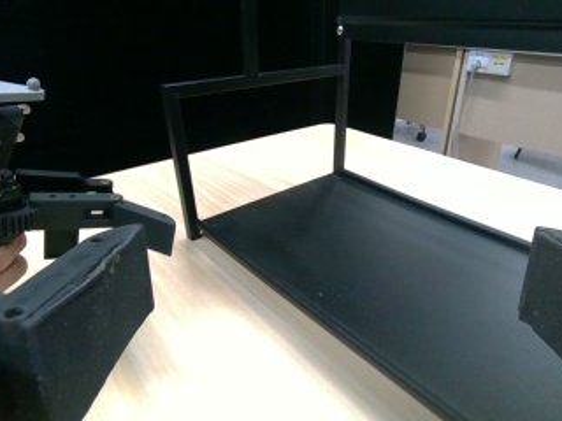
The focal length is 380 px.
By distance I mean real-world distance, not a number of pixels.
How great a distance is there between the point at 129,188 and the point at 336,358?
348 millimetres

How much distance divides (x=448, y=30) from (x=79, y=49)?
1.030 meters

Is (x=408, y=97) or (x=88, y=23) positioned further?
(x=408, y=97)

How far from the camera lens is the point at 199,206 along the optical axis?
435 mm

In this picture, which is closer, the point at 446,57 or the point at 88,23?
the point at 88,23

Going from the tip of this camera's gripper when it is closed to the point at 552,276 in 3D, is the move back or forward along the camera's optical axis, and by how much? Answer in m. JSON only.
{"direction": "back", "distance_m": 0.032}

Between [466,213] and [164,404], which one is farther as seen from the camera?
[466,213]

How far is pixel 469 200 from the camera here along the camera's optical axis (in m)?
0.431

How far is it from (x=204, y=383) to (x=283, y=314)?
71 millimetres

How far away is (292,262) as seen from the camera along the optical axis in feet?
1.051

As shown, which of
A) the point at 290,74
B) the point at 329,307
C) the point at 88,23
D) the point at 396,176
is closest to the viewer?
the point at 329,307

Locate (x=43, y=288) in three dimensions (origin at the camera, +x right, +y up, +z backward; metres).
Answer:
(-0.039, -0.013, -0.065)

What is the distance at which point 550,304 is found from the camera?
0.081 m

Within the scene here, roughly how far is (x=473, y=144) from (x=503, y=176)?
1.526 meters

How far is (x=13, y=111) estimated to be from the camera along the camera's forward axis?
0.205 meters

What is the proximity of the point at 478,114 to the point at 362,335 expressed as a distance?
4.867ft

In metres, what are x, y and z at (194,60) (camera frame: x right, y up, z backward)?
(-0.269, 0.467, -1.198)

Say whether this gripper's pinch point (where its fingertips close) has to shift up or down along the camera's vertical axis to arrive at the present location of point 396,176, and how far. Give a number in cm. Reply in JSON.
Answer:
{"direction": "up", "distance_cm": 5.2}

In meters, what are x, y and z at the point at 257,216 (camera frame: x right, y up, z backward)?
(-0.023, -0.006, -0.385)

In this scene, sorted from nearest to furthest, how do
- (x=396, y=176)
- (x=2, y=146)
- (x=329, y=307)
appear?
(x=2, y=146)
(x=329, y=307)
(x=396, y=176)

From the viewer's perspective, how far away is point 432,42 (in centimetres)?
31.9

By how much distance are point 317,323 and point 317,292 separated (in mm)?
31

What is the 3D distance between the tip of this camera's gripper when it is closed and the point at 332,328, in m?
0.158

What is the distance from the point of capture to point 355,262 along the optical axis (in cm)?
32.0

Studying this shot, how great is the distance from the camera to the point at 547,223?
0.380m

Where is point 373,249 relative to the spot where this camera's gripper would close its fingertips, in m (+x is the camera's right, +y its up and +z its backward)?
(0.068, -0.028, -0.222)

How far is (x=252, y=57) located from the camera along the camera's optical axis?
338mm
